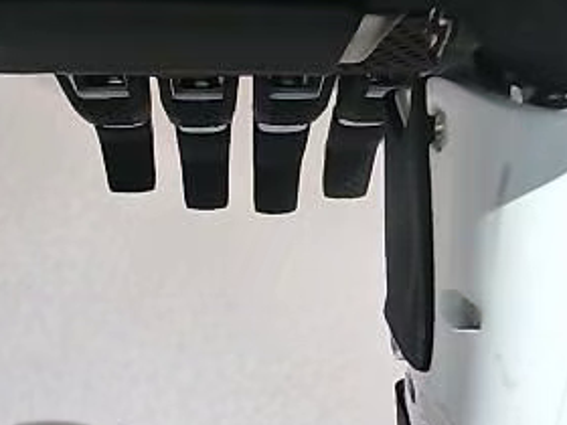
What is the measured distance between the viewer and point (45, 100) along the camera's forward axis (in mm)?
829

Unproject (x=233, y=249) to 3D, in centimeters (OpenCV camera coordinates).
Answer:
(-6.2, 4.7, 79.6)

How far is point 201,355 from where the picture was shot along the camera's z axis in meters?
0.691

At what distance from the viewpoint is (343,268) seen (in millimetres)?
845

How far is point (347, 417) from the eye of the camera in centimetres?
71.6

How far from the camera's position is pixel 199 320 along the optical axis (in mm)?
716

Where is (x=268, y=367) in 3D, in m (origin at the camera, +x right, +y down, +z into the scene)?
(-0.018, 0.172, 0.715)

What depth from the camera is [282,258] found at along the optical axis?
0.816 m

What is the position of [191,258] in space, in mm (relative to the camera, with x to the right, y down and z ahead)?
(-109, 54, 762)

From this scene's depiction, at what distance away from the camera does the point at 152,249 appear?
0.750 meters

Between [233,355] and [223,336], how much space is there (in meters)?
0.023

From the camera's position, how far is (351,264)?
0.857m

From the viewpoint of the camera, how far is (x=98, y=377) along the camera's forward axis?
634 mm
